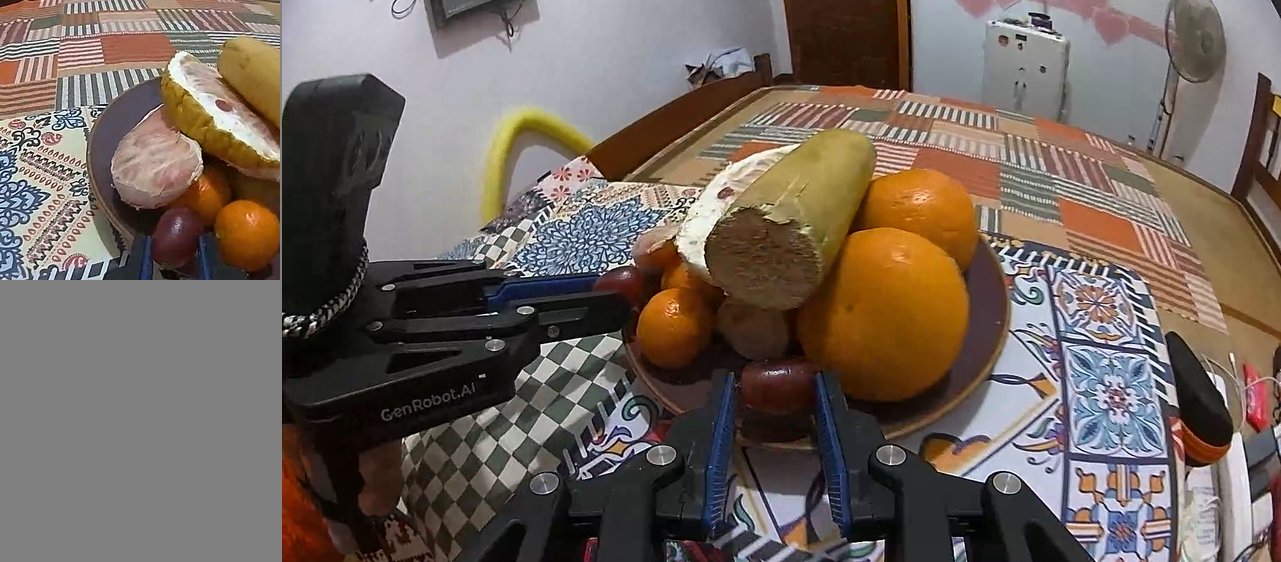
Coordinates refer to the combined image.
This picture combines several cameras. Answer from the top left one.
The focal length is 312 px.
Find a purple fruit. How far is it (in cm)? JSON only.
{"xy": [176, 234], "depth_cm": 11.9}
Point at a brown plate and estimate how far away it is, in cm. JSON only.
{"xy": [120, 211], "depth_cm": 15.4}
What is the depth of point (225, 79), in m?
0.18
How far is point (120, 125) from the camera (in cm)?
20.8
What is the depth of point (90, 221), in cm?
17.7
